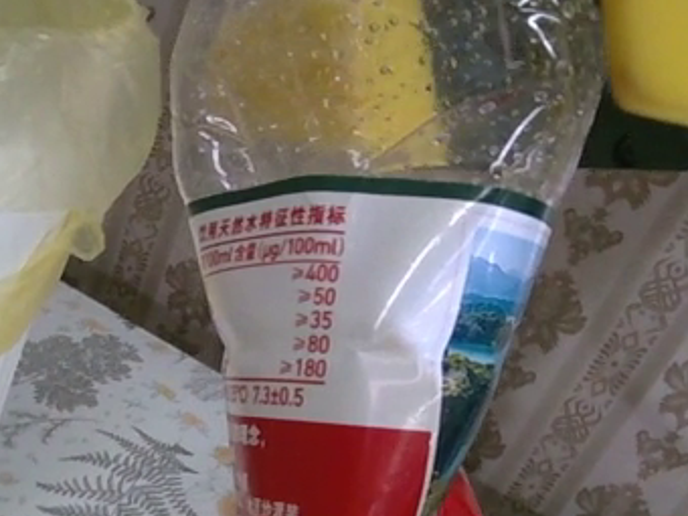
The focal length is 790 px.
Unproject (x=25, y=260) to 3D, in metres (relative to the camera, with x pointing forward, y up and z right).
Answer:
(0.290, -0.001, -0.120)

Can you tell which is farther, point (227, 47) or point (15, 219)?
point (15, 219)

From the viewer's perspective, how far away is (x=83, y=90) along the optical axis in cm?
24.9

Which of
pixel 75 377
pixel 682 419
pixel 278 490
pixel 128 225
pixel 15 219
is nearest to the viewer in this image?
pixel 278 490

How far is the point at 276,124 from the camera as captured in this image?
0.086 meters

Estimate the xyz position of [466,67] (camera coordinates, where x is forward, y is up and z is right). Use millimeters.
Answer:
(86, 20, 13)

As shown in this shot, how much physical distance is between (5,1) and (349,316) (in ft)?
1.258

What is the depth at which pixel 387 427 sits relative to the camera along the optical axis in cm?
7.8

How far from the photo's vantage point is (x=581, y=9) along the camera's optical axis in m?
0.091

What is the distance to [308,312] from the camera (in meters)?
0.079

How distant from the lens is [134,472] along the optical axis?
0.517 meters

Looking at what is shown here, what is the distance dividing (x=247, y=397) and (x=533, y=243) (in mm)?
35

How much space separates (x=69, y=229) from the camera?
0.990ft

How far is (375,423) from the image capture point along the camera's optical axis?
0.078 meters

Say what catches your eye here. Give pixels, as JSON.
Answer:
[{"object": "clear plastic bottle", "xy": [353, 357]}]

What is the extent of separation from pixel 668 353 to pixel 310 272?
0.607m

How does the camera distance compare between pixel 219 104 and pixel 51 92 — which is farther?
pixel 51 92

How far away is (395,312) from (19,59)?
0.609 ft
